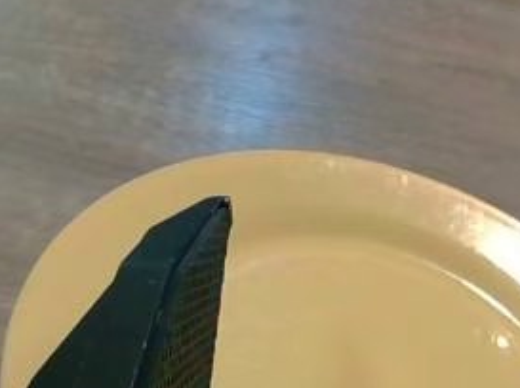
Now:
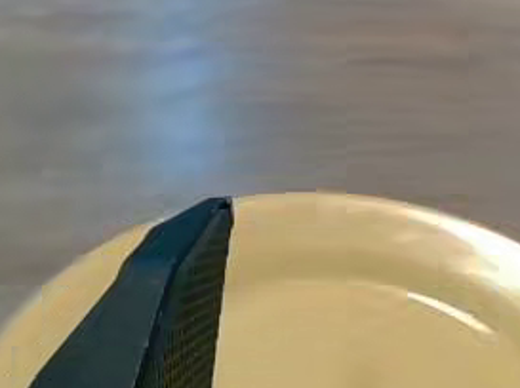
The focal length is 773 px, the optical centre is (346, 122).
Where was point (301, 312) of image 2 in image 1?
[349, 269]
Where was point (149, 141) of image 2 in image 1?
[237, 87]
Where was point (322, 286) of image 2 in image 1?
[373, 251]
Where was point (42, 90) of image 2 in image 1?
[149, 19]
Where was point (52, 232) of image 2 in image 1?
[134, 142]
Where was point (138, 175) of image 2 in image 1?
[220, 113]
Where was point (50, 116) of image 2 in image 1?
[151, 43]
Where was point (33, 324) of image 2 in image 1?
[106, 209]
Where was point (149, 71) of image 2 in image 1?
[249, 26]
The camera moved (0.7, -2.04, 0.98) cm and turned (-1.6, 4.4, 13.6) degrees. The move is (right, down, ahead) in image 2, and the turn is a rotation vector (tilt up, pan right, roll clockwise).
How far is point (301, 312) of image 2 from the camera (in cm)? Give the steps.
Same point in image 1: (349, 269)
Lens distortion: small
Corrected for the turn = (349, 269) rotated by (1.6, -4.4, -13.6) degrees = (322, 249)
Shift in y = 249 − 312 = -63 px
Pixels from centre = 249 − 122 = 127 px
Depth = (focal length × move down − pixels from centre × move ahead) ÷ shift = (773 × (-2.04) − 127 × 0.98) ÷ (-63) = (-1576.92 − 124.46) ÷ (-63) = -1701.38 ÷ (-63) = 27.0 cm
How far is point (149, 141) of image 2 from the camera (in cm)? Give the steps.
Same point in image 1: (237, 87)
Lens distortion: small
Corrected for the turn = (237, 87) rotated by (1.6, -4.4, -13.6) degrees = (168, 99)
Shift in y = 99 − 141 = -42 px
Pixels from centre = 99 − 122 = -23 px
Depth = (focal length × move down − pixels from centre × move ahead) ÷ shift = (773 × (-2.04) − (-23) × 0.98) ÷ (-42) = (-1576.92 − (-22.54)) ÷ (-42) = -1554.38 ÷ (-42) = 37.0 cm
